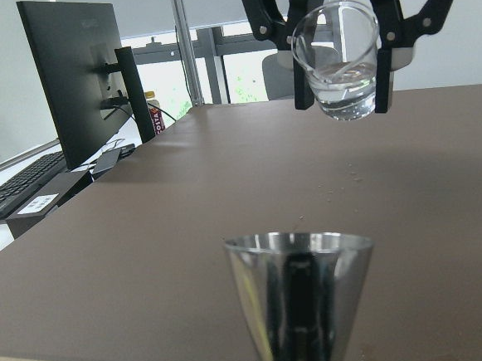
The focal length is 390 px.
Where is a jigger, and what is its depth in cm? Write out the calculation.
Position in the image: (299, 281)
Opposite edges: (241, 302), (357, 302)
Size in the image = 357 - 241 = 116 px
Real size ≈ 3.6 cm
Depth = focal length * real size / size in the image = 390 * 3.6 / 116 = 12.1 cm
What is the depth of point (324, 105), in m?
0.265
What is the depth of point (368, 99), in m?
0.254
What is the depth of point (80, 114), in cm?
82.1
